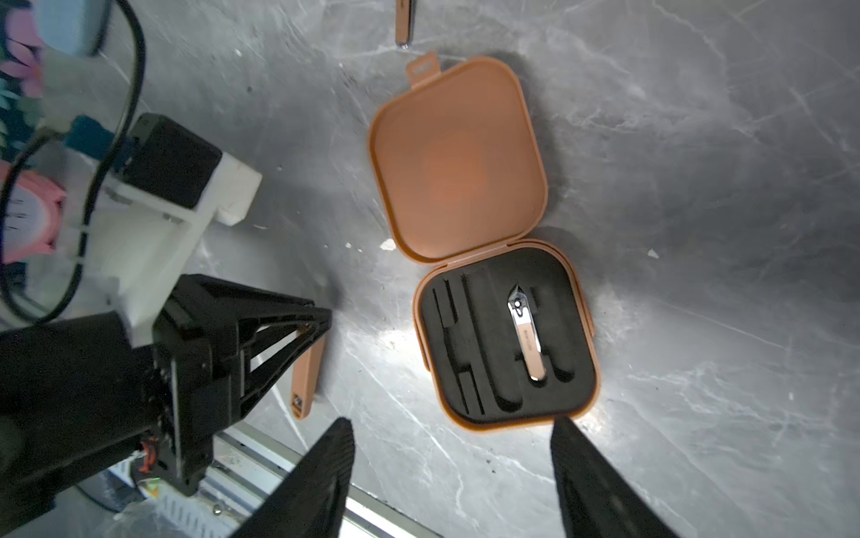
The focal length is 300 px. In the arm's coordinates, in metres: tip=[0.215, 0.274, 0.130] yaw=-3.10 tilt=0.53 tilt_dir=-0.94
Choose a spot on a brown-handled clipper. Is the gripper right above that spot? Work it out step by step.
Brown-handled clipper: at (307, 367)
Going straight down, the gripper lands at: (490, 343)
Error right in the image ~ -0.143 m
Error up in the image ~ -0.030 m
Image right, in the arm's axes = (cos(yaw), sin(yaw)) = (cos(-3.10), sin(-3.10)) = (-0.999, -0.042)
Image up, in the arm's axes = (-sin(yaw), cos(yaw)) = (0.042, -0.999)
Move = error right * image right + error up * image up = -0.143 * (-0.999, -0.042) + (-0.030) * (0.042, -0.999) = (0.142, 0.036) m
Target = tip + move = (0.215, 0.274) + (0.142, 0.036) = (0.357, 0.310) m
Distance to move = sqrt(0.142**2 + 0.036**2) = 0.146 m
Lined up (within 0.02 m)? 0.146 >= 0.02, so no
